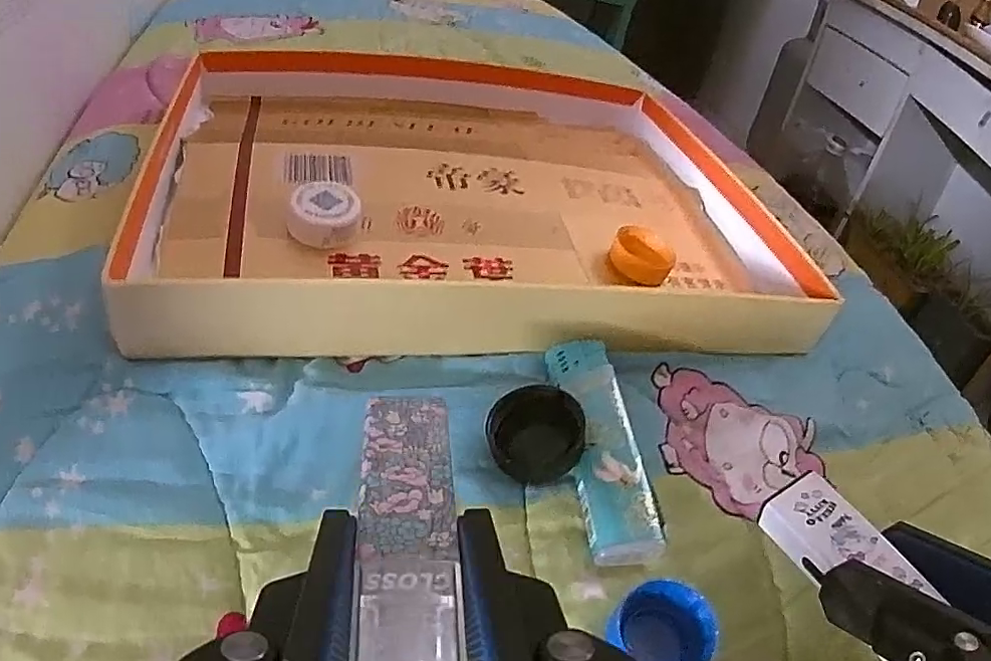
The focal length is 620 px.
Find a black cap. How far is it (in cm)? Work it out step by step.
Pixel: (536, 435)
Edges: (533, 385), (539, 485)
Span in pixels = sqrt((539 - 533)^2 + (485 - 385)^2) = 100 px
Real span ≈ 3.1 cm
Depth = focal length * real span / span in pixels = 620 * 3.1 / 100 = 19.2 cm
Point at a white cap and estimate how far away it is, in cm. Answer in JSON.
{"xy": [323, 212], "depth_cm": 23.7}
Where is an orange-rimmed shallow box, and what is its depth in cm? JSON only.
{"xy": [468, 325], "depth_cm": 20.3}
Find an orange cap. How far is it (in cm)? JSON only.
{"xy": [639, 255], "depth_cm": 27.2}
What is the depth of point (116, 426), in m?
0.173
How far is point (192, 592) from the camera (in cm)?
14.2
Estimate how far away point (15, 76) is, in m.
0.242
